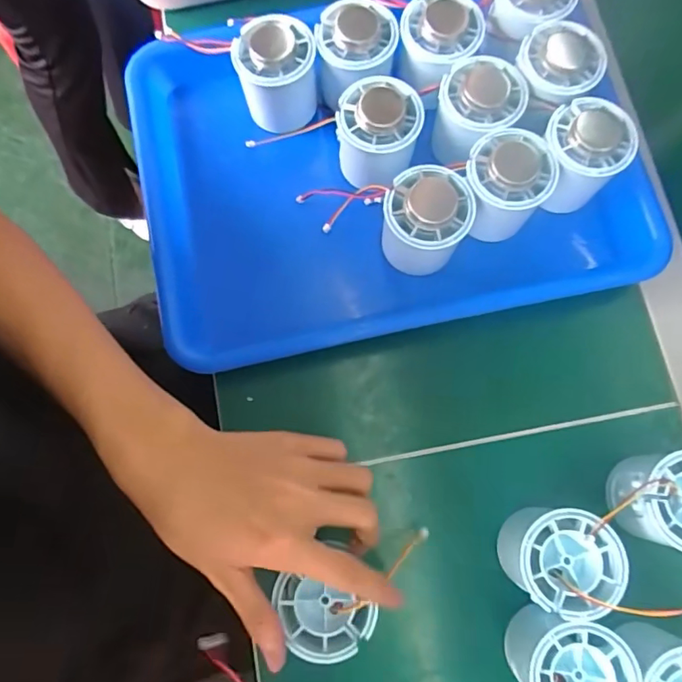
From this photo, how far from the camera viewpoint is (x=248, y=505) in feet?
0.805

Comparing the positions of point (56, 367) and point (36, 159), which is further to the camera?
point (36, 159)

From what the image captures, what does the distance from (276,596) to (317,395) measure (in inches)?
5.04

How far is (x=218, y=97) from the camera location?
40.4 cm

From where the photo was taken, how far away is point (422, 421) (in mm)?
348

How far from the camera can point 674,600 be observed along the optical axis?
35.6cm

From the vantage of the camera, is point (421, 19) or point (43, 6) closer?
point (421, 19)

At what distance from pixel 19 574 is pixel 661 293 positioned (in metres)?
0.423

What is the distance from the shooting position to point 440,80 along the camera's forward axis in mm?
349

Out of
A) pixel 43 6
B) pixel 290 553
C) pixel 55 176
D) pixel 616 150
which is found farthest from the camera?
pixel 55 176

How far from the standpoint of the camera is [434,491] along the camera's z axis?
1.402 ft

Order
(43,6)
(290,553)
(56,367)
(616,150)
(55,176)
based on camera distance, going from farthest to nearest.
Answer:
(55,176), (43,6), (616,150), (56,367), (290,553)

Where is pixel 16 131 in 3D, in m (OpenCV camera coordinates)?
(-0.769, -0.493, 1.217)

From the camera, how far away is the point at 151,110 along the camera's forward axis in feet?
1.281

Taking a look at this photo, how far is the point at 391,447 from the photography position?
1.111ft

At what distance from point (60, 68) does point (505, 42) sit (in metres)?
0.658

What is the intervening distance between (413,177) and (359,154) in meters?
0.069

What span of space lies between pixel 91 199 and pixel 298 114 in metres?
0.847

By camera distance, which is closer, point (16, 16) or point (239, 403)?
point (239, 403)

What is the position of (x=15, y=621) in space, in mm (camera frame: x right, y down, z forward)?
(-167, 144, 255)

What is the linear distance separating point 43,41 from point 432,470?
73.3cm

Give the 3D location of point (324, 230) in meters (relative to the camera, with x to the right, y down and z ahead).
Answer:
(-0.012, -0.077, 0.362)

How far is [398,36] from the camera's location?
352mm
